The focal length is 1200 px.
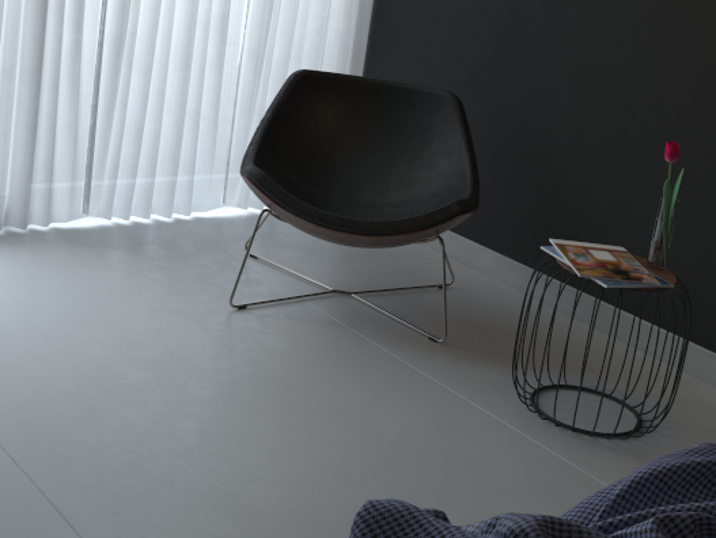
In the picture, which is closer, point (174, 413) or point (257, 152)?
point (174, 413)

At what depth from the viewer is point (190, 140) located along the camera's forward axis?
14.9ft

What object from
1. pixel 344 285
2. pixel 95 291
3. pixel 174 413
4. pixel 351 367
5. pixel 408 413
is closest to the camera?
pixel 174 413

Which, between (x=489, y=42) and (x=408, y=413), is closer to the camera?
(x=408, y=413)

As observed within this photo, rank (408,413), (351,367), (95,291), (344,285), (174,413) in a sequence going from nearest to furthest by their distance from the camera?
(174,413) < (408,413) < (351,367) < (95,291) < (344,285)

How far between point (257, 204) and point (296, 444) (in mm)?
1967

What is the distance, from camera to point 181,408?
3.10 metres

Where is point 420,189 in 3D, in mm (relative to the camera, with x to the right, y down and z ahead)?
(210, -271, 4084)

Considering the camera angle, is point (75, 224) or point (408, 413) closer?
point (408, 413)

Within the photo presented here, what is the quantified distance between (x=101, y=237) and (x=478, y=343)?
4.63 ft

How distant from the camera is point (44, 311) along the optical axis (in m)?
3.55

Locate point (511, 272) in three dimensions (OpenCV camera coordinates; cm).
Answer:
(55, 1, 443)

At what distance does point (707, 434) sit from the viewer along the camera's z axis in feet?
11.4

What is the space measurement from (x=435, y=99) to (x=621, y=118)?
631 millimetres

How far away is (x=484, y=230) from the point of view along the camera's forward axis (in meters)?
4.52

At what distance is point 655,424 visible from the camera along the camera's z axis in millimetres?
3486

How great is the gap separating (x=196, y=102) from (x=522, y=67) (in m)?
1.22

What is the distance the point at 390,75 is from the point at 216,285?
1338 millimetres

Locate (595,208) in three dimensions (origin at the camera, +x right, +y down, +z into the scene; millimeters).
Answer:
(798, -208, 4113)

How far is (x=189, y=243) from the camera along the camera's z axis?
435 cm

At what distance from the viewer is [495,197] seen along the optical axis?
446 centimetres

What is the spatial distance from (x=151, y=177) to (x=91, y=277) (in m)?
0.70

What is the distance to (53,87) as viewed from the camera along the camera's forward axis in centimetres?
409
